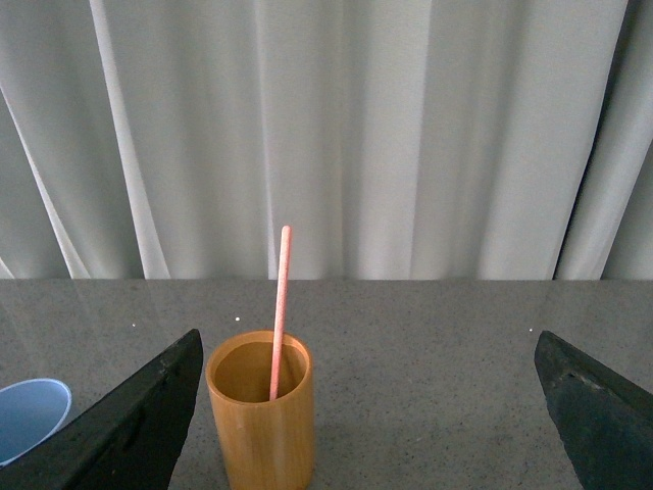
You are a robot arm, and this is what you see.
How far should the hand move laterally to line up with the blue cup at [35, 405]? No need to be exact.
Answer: Left 0.25 meters
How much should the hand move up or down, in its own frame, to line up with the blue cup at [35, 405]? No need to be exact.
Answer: Down 0.21 meters
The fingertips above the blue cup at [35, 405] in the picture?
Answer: Yes
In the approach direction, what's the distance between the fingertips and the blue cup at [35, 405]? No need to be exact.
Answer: 0.15 meters
